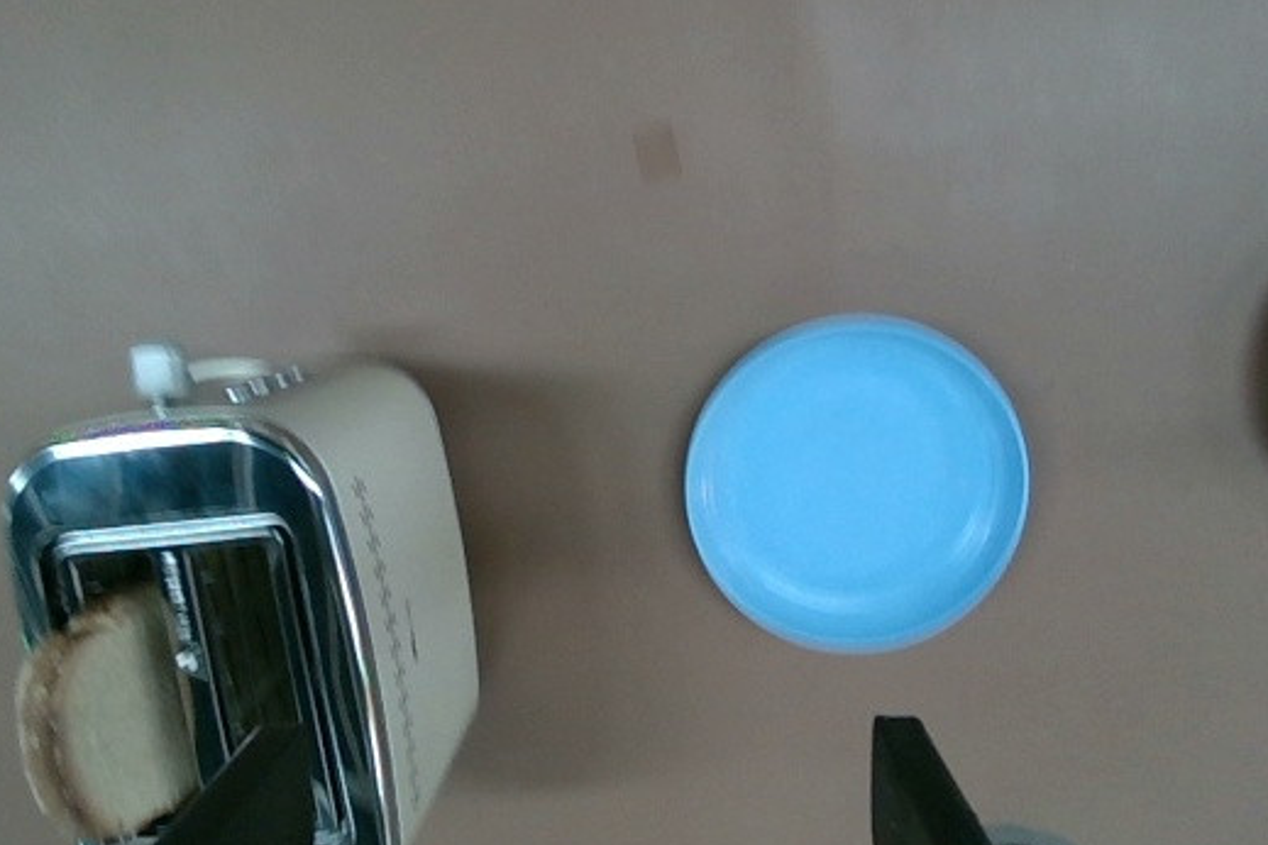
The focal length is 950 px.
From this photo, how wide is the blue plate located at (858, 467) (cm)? 19.8
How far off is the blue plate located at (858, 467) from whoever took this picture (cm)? 56.7
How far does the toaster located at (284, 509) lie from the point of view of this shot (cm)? 40.3
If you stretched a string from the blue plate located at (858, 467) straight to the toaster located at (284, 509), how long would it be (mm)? 324
